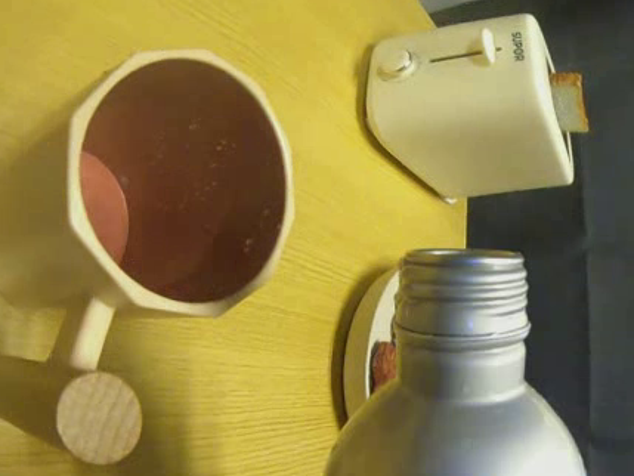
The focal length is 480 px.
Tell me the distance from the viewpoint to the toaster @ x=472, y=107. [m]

The depth is 0.347m.

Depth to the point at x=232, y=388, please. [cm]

Maybe 25.1cm.

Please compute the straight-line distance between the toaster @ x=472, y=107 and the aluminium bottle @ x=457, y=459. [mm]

Straight line: 327mm.

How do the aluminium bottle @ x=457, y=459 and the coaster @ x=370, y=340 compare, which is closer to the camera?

The aluminium bottle is in front.

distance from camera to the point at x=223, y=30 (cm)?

It's 27.9cm away.

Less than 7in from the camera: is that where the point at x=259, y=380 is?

no

